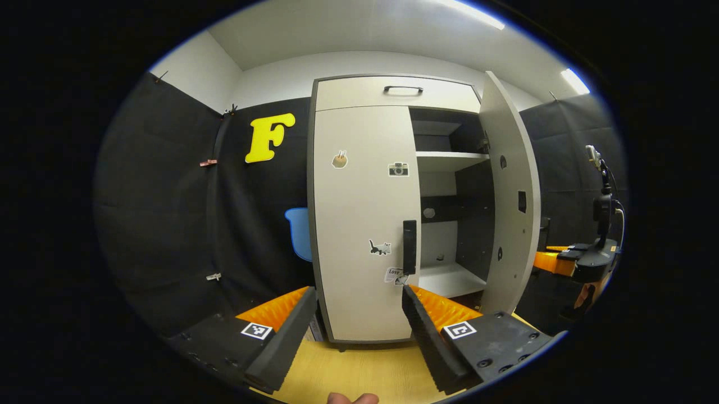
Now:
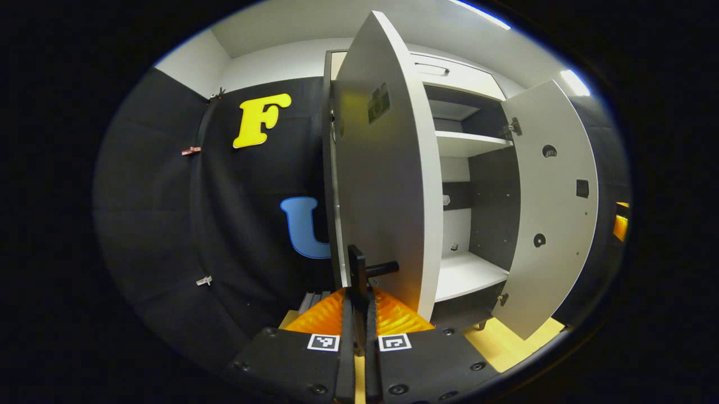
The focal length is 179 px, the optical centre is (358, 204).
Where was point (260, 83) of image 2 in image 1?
[268, 102]
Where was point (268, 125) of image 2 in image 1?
[275, 143]
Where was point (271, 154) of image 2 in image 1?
[277, 169]
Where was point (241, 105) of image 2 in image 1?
[252, 123]
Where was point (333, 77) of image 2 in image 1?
[317, 109]
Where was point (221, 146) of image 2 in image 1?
[235, 159]
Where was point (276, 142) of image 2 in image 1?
[282, 159]
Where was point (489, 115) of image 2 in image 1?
[469, 129]
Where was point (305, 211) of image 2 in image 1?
[305, 220]
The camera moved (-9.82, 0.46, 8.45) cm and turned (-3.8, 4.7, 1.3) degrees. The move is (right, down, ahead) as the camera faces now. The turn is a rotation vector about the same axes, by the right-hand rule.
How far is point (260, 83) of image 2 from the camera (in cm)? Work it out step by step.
Match in image 1: (268, 102)
Lens distortion: too large to triangulate
Estimated depth ≈ 66.5 cm
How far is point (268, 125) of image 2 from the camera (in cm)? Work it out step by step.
Match in image 1: (275, 143)
Lens distortion: too large to triangulate
Estimated depth ≈ 68.9 cm
